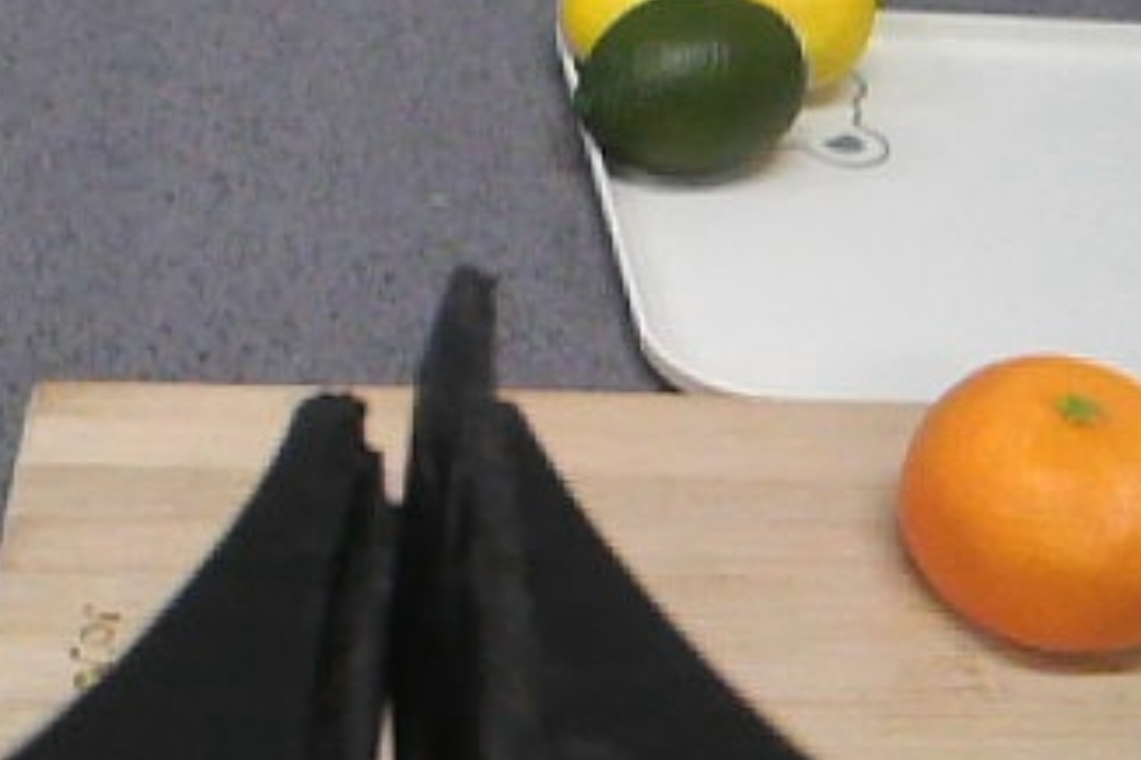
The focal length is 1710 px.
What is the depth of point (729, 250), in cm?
58.8
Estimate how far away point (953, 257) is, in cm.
59.6
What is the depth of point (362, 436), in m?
0.12
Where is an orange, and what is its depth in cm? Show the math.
Position in the image: (1065, 523)
Opposite edges: (1064, 358), (1064, 653)
Size in the image = 653 - 358 = 295 px
Actual size ~ 7.1 cm
Depth = focal length * actual size / size in the image = 1710 * 7.1 / 295 = 41.2 cm
